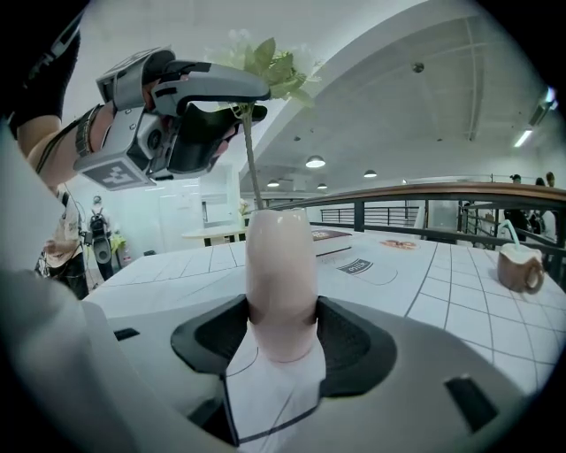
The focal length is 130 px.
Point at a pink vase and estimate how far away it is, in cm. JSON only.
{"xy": [281, 291], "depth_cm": 8.1}
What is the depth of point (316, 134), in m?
3.227
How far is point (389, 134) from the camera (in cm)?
281.0
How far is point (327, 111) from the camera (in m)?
2.353
